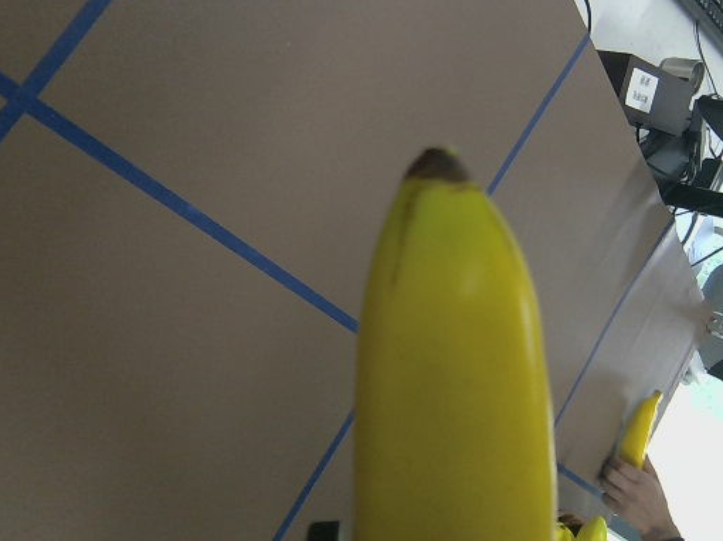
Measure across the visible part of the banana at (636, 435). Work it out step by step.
True size ≈ 11.0 cm
Edge pixels: (629, 462), (647, 398)
Size in pixels = √((647 − 629)² + (462 − 398)²) = 66 px
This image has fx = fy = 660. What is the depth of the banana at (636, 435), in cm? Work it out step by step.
Distance = focal length × true size / size in pixels = 660 × 11.0 / 66 = 110.0 cm
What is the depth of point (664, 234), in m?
0.996
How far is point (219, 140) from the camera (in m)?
0.445
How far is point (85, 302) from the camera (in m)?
0.411
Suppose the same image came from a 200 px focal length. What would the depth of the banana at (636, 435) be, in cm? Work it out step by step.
Distance = focal length × true size / size in pixels = 200 × 11.0 / 66 = 33.3 cm
